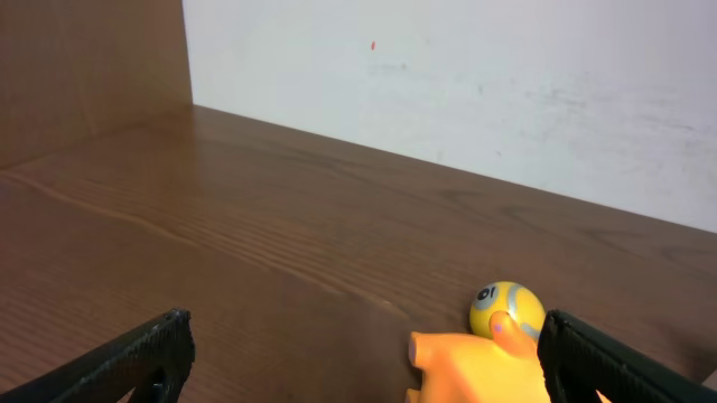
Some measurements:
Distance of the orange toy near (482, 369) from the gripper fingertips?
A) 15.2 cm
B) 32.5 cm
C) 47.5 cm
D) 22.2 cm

A)

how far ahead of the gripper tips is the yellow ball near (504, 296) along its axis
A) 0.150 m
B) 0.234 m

A)

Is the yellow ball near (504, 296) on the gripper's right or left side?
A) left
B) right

B)

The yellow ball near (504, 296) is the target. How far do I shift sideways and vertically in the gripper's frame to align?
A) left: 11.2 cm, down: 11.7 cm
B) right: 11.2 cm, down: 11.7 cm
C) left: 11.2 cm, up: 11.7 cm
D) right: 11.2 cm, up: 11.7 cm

B)

